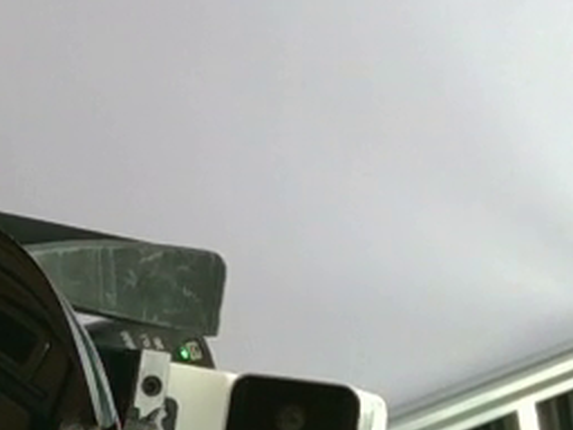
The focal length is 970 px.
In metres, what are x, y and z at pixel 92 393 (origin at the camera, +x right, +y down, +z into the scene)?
(-0.028, 0.026, 0.137)

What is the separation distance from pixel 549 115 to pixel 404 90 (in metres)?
0.138

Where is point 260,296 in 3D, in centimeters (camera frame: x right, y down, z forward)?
(-2.4, 7.0, 83.0)

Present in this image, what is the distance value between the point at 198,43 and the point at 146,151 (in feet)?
0.295

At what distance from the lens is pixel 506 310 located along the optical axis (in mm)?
920

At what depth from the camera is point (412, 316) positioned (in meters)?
0.887

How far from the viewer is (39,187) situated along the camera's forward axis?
0.739 m

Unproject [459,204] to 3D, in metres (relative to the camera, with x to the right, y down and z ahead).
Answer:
(0.143, -0.006, 0.871)

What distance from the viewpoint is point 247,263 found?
81.7 centimetres

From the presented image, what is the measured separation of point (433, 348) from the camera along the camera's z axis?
0.903 metres

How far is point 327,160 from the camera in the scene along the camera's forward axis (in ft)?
2.677

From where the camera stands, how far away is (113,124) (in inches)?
29.37

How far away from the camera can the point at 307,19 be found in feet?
2.552

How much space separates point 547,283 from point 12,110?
0.507 metres

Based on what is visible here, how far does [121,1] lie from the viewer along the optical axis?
724mm
